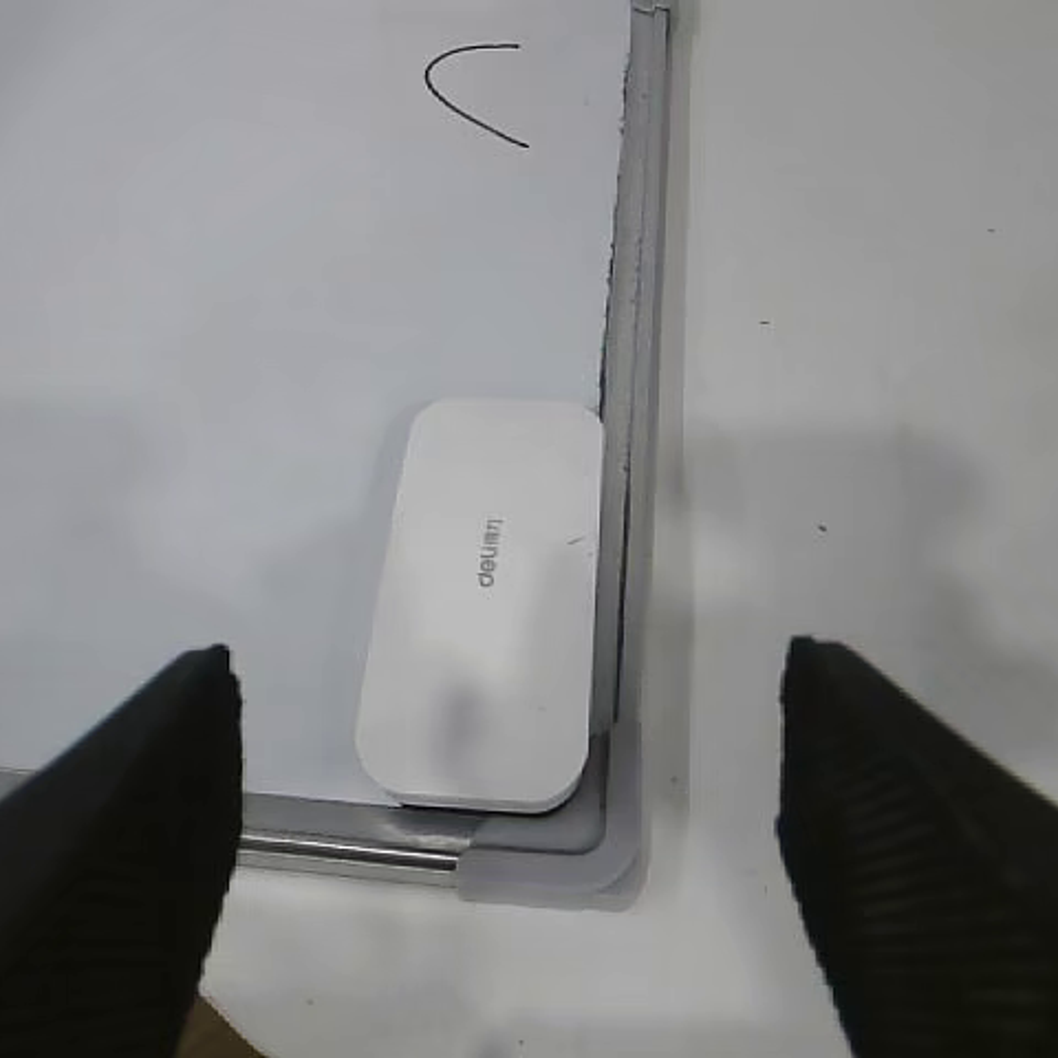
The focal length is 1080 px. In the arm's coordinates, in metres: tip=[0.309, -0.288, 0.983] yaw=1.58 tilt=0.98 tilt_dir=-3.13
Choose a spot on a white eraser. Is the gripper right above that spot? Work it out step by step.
White eraser: pixel (483, 596)
Where the gripper would land: (501, 981)
Offset right in the image: about -0.004 m
Offset up in the image: about 0.095 m
Image right, in the arm's axes = (cos(yaw), sin(yaw)) = (cos(1.58), sin(1.58)) = (-0.009, 1.000)
Image up, in the arm's axes = (-sin(yaw), cos(yaw)) = (-1.000, -0.009)
Move = offset right * image right + offset up * image up = -0.004 * (-0.009, 1.000) + 0.095 * (-1.000, -0.009) = (-0.095, -0.005) m
Target = tip + move = (0.309, -0.288) + (-0.095, -0.005) = (0.214, -0.293) m
Length of the move = sqrt((-0.095)^2 + (-0.005)^2) = 0.095 m
Lined up (within 0.02 m)? 0.095 >= 0.02, so no
